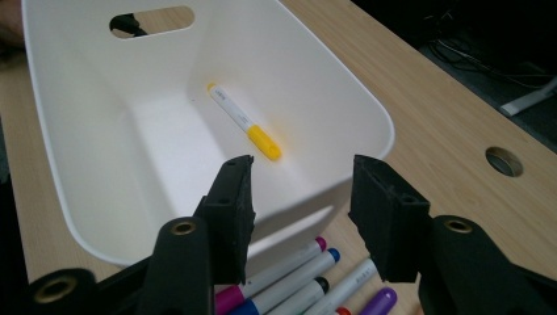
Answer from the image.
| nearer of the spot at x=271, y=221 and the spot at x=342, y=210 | The spot at x=271, y=221 |
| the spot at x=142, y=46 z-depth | 0.29 m |
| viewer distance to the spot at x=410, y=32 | 1.55 m |
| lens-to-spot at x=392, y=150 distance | 0.36 m |
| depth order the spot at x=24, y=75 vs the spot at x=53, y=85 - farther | The spot at x=24, y=75 |
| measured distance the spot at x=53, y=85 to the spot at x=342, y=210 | 0.27 m |
